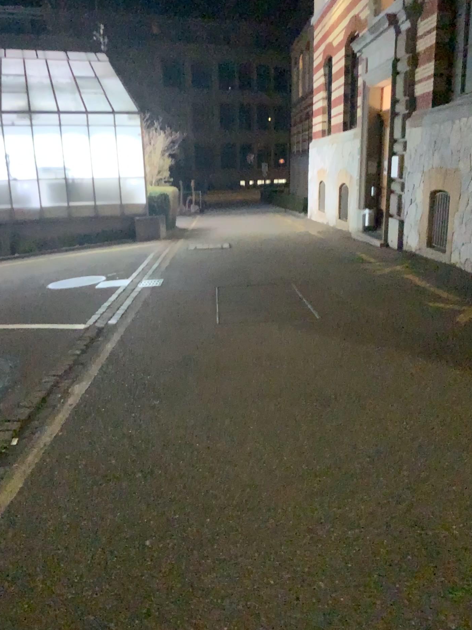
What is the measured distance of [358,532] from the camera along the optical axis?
2.35 meters

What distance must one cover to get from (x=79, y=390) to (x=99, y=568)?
214 centimetres

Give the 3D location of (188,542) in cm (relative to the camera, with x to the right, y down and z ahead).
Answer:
(-20, 98, 235)

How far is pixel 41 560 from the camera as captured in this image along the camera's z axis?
2.29 m

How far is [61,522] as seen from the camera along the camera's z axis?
254 cm

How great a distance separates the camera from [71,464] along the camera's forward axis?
3.08 metres

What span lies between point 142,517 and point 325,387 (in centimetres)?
184

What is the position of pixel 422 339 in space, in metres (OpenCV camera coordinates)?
(1.67, 0.22, 4.86)

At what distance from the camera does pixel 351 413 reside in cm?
353

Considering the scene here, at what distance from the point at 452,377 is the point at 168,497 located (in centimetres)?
236

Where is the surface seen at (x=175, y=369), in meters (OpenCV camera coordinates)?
(-0.50, 0.46, 4.48)

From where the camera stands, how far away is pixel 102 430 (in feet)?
11.4

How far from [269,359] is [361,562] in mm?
2511

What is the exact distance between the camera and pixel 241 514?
252 cm

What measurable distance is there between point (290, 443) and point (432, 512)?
92 centimetres

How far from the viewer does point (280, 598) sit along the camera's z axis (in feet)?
6.58

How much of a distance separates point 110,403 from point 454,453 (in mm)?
2316

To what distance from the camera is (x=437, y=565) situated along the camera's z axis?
2.13m
